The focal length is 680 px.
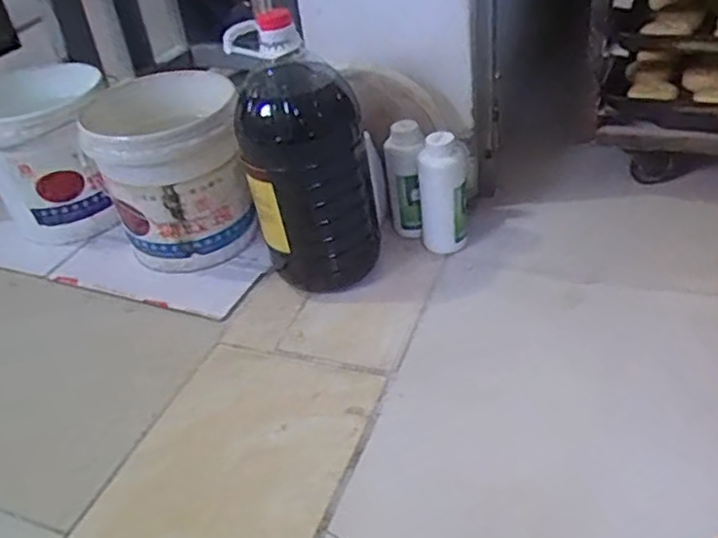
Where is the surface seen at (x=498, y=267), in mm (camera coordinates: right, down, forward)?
(224, -2, 1086)

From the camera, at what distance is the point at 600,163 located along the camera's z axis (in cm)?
126.9

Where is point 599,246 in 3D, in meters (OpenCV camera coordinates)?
(0.390, -0.037, 1.097)

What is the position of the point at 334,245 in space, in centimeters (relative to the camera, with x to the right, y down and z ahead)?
(-3.6, -3.6, 101.1)

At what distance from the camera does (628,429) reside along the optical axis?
32.21 inches

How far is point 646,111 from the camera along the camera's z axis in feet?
3.539

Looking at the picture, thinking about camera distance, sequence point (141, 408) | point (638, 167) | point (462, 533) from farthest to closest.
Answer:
point (638, 167) → point (141, 408) → point (462, 533)

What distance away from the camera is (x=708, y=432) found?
78.1cm

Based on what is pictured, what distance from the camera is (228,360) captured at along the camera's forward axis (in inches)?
37.96

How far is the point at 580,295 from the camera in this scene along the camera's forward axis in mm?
1013

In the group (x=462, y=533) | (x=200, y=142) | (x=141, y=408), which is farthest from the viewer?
(x=200, y=142)

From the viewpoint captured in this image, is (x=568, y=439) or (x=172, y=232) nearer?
(x=568, y=439)

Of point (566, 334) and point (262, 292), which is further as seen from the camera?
point (262, 292)

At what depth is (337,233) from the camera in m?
1.000

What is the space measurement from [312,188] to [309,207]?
3.0 centimetres

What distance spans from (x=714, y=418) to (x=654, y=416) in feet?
0.215

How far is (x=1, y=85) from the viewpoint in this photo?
1.126 meters

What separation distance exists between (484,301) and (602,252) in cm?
22.4

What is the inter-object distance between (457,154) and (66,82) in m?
0.683

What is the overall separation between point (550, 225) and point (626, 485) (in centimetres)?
51.8

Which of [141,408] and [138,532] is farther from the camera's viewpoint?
[141,408]

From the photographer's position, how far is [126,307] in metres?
1.105

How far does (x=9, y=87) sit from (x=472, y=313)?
84.8cm
